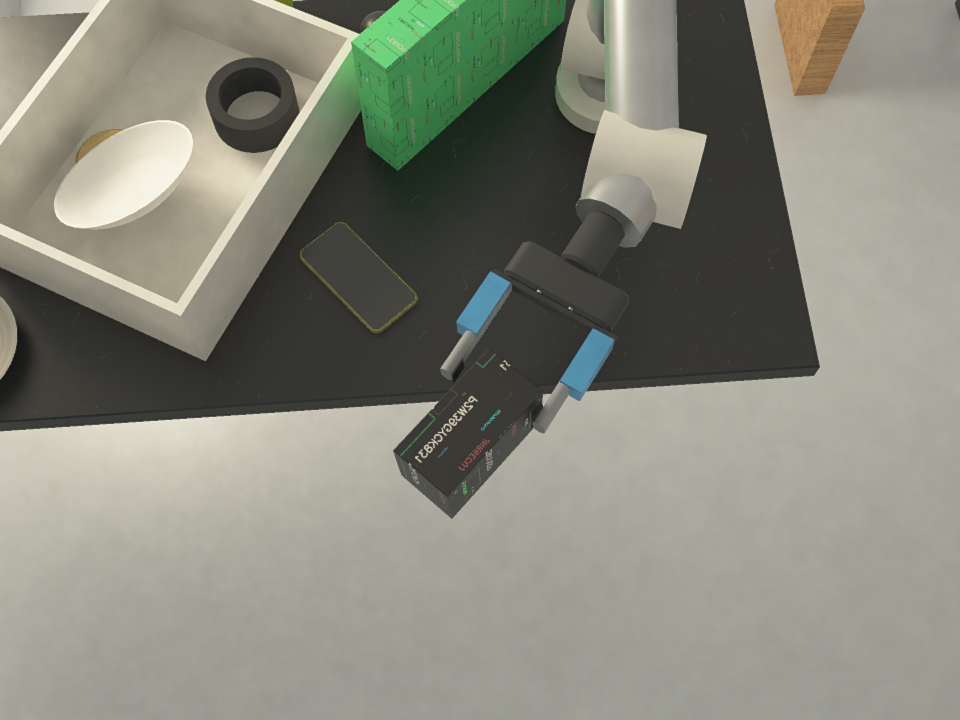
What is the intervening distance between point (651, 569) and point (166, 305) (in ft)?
3.781

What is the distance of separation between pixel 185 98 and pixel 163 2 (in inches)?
4.99

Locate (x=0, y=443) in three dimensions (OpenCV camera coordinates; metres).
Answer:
(-0.895, 0.156, 2.146)

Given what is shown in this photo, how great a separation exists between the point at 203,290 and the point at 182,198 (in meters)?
0.213

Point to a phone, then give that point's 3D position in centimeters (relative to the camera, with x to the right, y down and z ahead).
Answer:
[358,277], at (-14.1, -9.6, 133.6)

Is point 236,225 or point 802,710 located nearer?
point 236,225

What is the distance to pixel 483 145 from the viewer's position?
1.417m

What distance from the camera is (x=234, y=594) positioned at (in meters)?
2.037

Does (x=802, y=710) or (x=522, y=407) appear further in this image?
(x=802, y=710)

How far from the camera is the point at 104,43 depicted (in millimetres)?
1378

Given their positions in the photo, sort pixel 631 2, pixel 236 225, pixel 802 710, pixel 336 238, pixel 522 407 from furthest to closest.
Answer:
pixel 802 710
pixel 336 238
pixel 236 225
pixel 631 2
pixel 522 407

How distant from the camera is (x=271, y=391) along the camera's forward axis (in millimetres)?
1288

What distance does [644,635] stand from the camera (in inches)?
79.20

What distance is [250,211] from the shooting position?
124.9 centimetres

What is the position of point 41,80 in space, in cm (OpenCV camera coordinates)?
(-49.9, -31.8, 130.7)

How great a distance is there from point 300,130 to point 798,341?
0.613 metres

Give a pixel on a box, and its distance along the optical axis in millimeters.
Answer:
(469, 433), 997 millimeters

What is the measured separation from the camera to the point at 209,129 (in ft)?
4.663

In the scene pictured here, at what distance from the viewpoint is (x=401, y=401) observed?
130.5 cm
